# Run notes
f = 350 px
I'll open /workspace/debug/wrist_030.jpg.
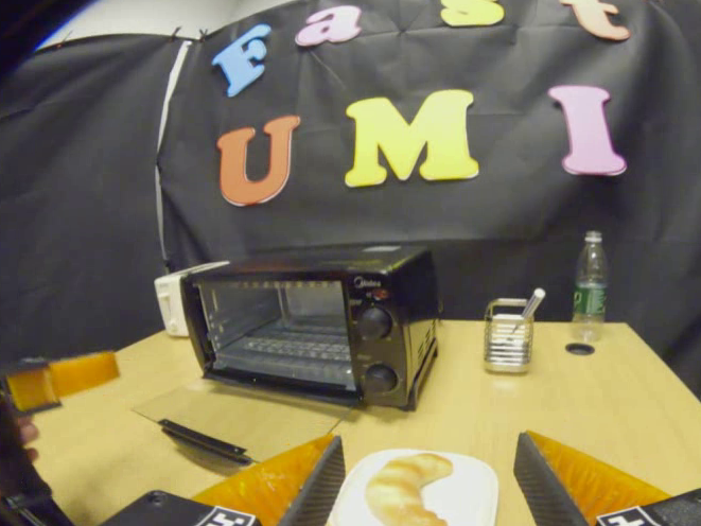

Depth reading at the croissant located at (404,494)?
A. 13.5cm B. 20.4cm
B
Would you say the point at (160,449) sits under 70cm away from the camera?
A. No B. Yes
B
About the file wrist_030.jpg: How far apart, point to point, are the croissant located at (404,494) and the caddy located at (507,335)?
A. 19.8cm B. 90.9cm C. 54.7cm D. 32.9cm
D
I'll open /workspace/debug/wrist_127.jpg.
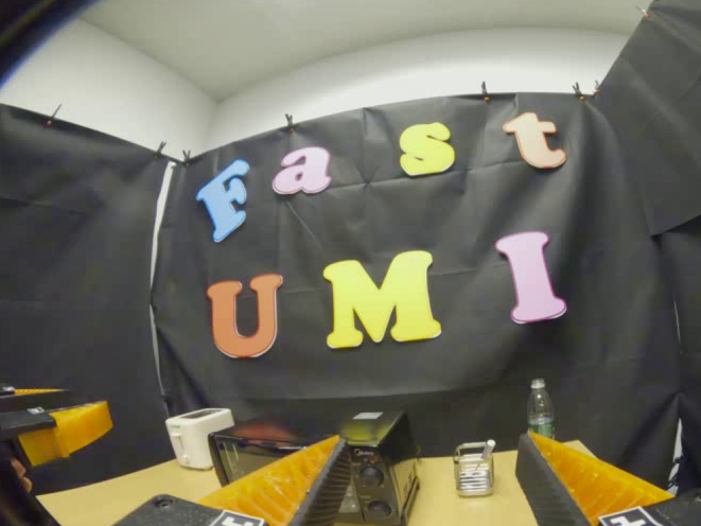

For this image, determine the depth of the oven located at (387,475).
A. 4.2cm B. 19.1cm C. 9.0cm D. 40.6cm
D
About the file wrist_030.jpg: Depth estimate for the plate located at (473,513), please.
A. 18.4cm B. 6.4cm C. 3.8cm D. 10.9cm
A
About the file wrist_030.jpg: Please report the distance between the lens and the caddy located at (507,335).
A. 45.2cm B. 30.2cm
A
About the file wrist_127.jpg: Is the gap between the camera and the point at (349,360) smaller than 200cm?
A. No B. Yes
B
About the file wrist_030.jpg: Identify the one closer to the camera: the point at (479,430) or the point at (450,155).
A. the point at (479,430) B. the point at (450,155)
A
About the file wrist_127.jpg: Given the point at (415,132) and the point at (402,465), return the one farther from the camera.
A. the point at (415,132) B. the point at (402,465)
A
